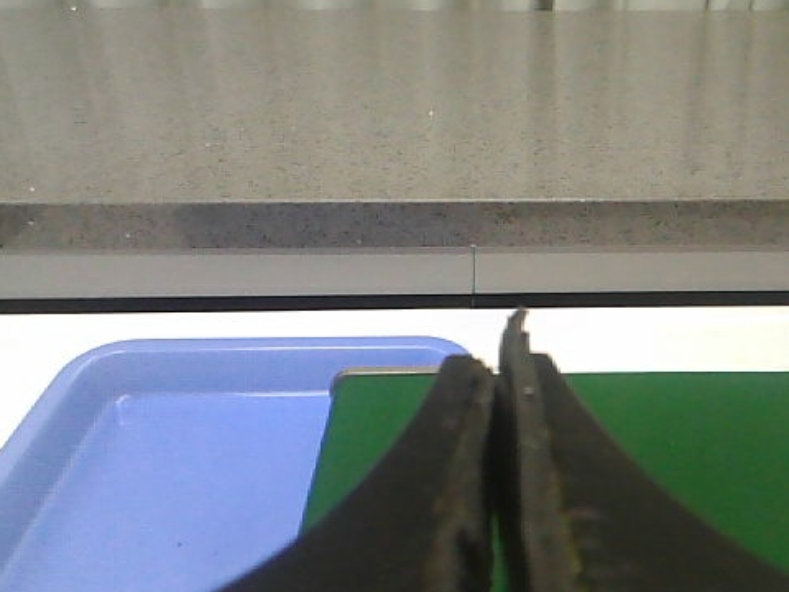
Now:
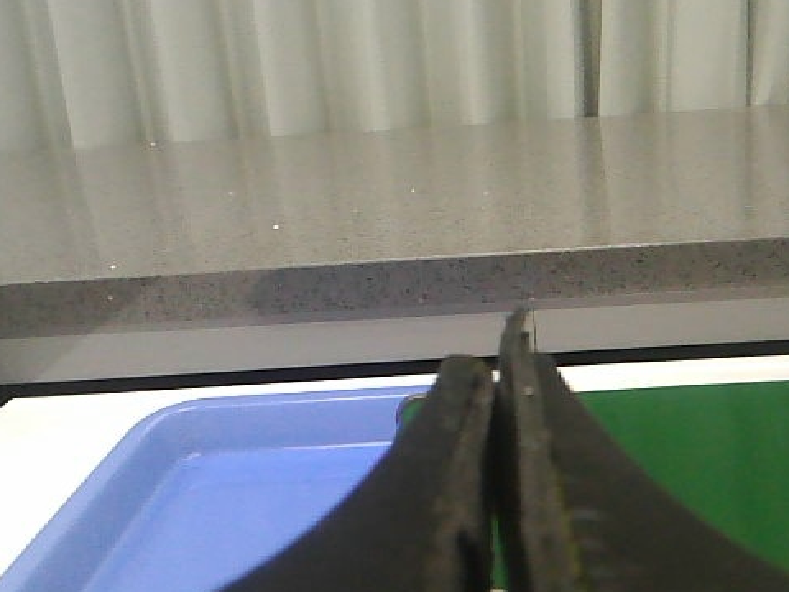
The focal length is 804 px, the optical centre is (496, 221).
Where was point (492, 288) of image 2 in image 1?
[432, 233]
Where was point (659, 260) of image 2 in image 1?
[602, 215]
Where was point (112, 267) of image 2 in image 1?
[31, 188]
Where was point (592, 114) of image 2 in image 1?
[547, 7]
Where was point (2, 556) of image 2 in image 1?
out of view
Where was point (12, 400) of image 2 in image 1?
out of view
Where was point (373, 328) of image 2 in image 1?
[310, 264]
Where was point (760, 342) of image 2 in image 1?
[691, 294]
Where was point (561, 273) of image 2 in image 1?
[503, 222]
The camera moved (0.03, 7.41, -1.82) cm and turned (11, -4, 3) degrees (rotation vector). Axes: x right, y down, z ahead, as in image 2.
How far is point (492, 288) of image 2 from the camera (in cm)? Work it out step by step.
Same point in image 1: (432, 233)
Lens distortion: small
Without the rotation = (432, 233) rotated by (-11, 4, -3) degrees = (492, 391)
Shift in y = 391 - 288 = 103 px
Pixels from centre = 391 - 221 = 170 px
Depth = (focal length * move down - pixels from centre * move ahead) / shift = (804 * 7.41 - 170 * (-1.82)) / 103 = (5957.64 - (-309.4)) / 103 = 6267.04 / 103 = 60.8 cm
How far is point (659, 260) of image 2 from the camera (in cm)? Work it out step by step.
Same point in image 1: (602, 215)
Lens distortion: small
Without the rotation = (602, 215) rotated by (-11, 4, -3) degrees = (666, 365)
Shift in y = 365 - 260 = 105 px
Pixels from centre = 365 - 221 = 144 px
Depth = (focal length * move down - pixels from centre * move ahead) / shift = (804 * 7.41 - 144 * (-1.82)) / 105 = (5957.64 - (-262.08)) / 105 = 6219.72 / 105 = 59.2 cm
